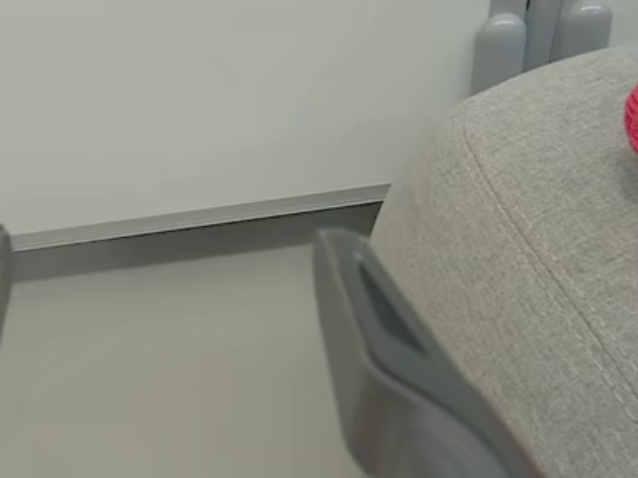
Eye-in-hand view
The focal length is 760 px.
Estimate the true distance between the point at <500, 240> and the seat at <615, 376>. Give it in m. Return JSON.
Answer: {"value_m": 0.073}
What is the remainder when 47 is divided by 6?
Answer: Five
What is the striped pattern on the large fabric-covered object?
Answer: The fabric isn't striped; it's a plain, flecked grey with a seam running along it.
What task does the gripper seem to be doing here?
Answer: It's not clear, but it may be picking up or placing something on the grey fabric-covered surface.
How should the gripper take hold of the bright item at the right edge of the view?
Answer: Move right to bring it fully into view, then close the jaws on it gently.
